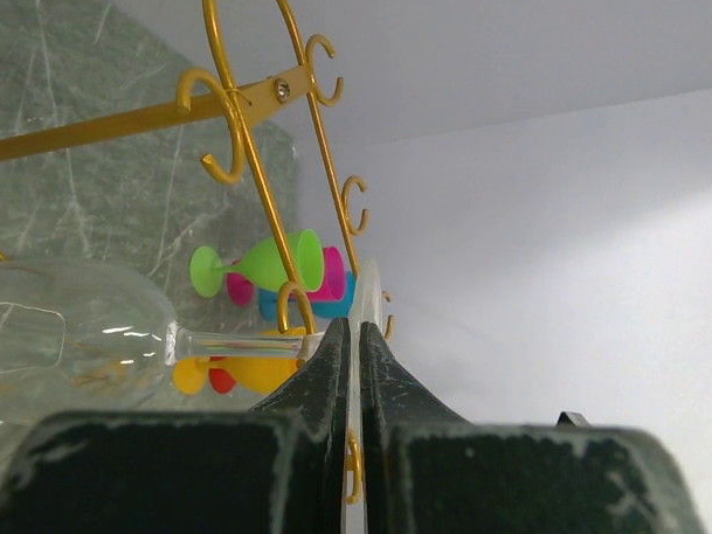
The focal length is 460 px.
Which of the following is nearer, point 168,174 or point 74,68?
point 74,68

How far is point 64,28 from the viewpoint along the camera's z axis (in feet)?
1.546

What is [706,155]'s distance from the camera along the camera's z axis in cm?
77.7

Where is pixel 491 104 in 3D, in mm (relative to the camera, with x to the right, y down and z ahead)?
(242, -290, 812)

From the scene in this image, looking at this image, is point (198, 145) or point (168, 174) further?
point (198, 145)

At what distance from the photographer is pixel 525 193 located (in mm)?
867

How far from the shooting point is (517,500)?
2.8 centimetres

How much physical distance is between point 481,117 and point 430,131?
102 mm

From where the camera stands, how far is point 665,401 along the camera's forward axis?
0.776 m

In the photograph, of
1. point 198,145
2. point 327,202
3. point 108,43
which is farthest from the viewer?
point 327,202

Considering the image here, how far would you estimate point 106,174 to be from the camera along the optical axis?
1.662 ft

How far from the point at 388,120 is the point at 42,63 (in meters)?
0.568

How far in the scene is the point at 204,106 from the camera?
0.186 metres

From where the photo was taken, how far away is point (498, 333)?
2.838ft

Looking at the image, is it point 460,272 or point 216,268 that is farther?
point 460,272

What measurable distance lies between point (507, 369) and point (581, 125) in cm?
47.8

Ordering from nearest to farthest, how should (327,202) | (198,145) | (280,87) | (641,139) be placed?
1. (280,87)
2. (198,145)
3. (641,139)
4. (327,202)

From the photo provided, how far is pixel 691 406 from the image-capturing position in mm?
765

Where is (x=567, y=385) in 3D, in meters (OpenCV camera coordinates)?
(0.386, 0.216, 0.824)

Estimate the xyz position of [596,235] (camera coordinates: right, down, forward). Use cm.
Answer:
(43.9, -5.8, 82.4)

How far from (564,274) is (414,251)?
0.932ft

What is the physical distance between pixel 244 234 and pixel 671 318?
749 mm

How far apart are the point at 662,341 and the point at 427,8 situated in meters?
0.671
